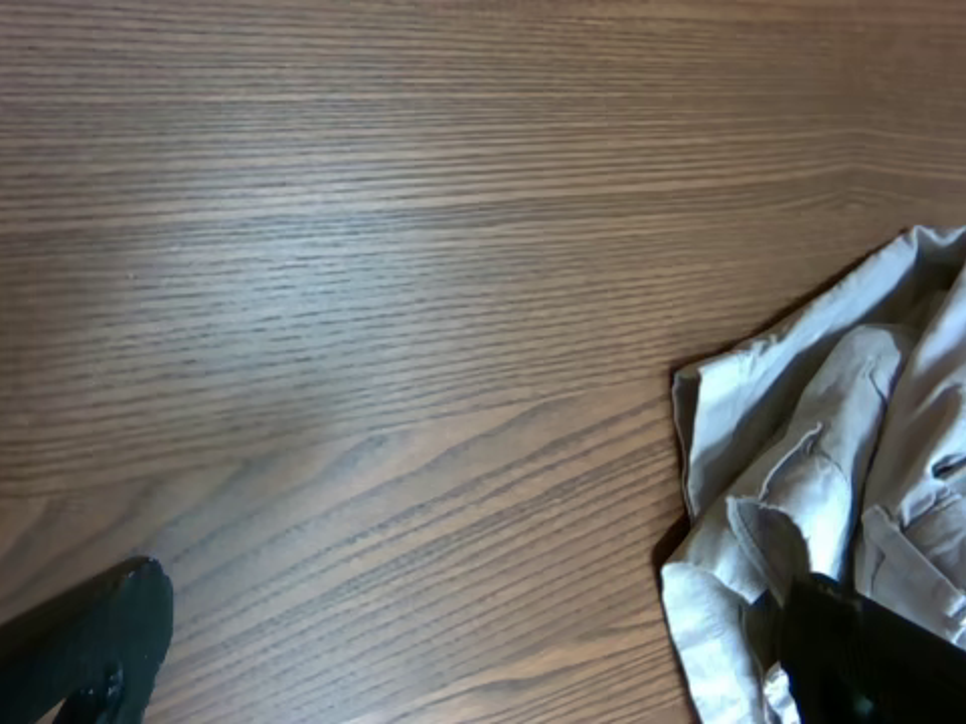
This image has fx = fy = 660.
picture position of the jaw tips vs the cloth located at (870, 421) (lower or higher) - lower
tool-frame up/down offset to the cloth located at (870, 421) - 0.106 m down
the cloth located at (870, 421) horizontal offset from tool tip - 0.206 m right
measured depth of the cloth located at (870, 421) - 0.343 m
